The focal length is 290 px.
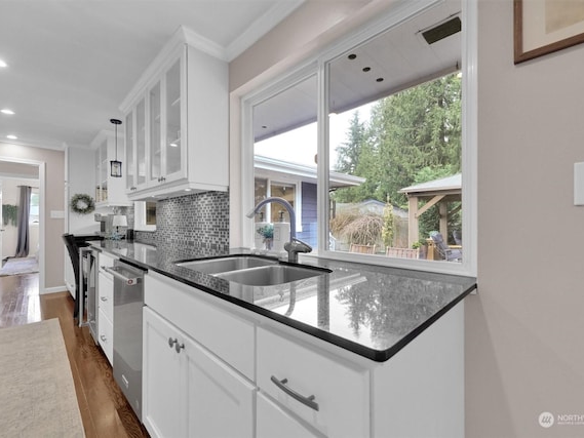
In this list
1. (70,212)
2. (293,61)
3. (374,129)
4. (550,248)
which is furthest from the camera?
(70,212)

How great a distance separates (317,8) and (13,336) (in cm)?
375

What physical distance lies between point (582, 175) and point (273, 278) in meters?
1.22

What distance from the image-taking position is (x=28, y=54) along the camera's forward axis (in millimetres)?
1995

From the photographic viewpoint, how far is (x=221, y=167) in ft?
6.64

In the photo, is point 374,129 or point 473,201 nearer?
point 473,201

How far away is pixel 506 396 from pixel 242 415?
2.74ft

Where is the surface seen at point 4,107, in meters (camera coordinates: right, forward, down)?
(-3.03, 2.95, -1.18)

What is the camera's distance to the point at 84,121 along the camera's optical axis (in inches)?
133

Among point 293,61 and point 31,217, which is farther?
point 31,217

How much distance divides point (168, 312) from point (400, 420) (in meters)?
1.00

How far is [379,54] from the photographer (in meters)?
1.42

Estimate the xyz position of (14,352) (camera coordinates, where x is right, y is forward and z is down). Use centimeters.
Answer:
(-235, 237, 113)

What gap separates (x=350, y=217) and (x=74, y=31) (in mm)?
2044

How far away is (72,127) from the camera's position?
3.61 metres

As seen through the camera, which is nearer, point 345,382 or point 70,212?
point 345,382

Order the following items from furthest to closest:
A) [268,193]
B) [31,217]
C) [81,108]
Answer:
[31,217] > [81,108] > [268,193]

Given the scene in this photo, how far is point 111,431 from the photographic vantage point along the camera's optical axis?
1.53m

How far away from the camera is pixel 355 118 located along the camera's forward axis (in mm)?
1482

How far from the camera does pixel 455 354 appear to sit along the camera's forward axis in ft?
3.02

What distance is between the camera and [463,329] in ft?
3.25

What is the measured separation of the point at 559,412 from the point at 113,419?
2.06m

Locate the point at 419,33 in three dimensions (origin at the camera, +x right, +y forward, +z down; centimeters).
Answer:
(56, 128, -82)
